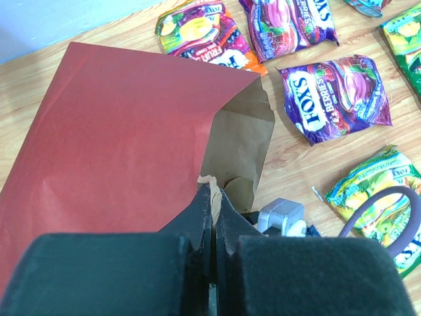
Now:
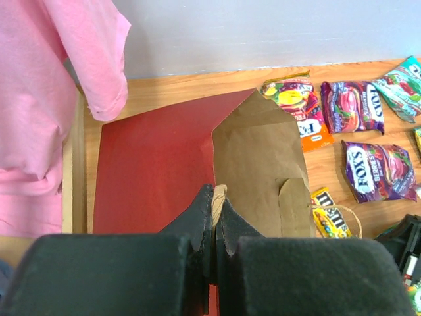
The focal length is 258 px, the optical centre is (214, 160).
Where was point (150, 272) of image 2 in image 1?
on the gripper
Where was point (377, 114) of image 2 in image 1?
[323, 19]
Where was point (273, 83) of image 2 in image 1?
[170, 16]
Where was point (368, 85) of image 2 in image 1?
out of view
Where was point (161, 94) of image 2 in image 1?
[45, 71]
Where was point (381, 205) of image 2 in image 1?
[343, 141]
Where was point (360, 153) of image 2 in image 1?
[304, 79]
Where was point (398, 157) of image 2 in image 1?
[358, 71]
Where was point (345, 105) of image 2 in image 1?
[275, 17]
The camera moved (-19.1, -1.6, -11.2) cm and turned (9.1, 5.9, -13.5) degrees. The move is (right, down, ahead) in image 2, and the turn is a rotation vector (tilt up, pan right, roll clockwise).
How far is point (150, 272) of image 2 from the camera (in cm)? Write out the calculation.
Same point in image 1: it moves with the camera, so can't triangulate
Estimated depth ≈ 3.1 cm
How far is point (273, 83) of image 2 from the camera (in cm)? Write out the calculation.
Same point in image 1: (170, 16)
Lens distortion: small
Corrected for the turn = (170, 16) rotated by (-9.1, -5.9, 13.5) degrees = (175, 55)
Disparity in x = 175 − 273 = -98 px
Pixels from centre = 175 − 214 = -39 px
Depth = (focal length × move right − pixels from centre × move ahead) / disparity = (258 × (-19.1) − (-39) × (-11.2)) / (-98) = (-4927.8 − 436.8) / (-98) = -5364.6 / (-98) = 54.7 cm
